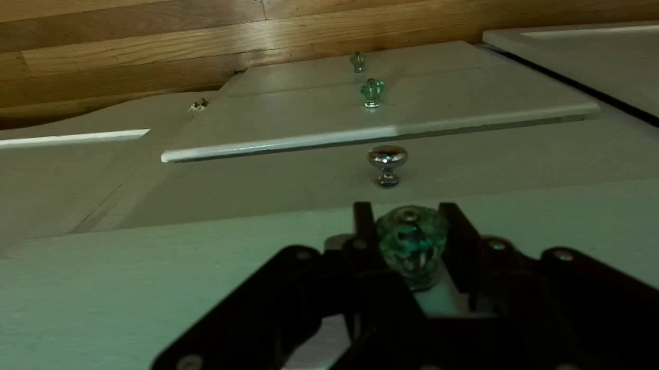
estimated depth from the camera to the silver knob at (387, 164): 29.0 centimeters
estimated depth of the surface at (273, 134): 42.2 centimeters
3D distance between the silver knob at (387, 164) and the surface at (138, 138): 38.5 centimeters
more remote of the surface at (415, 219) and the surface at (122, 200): the surface at (122, 200)
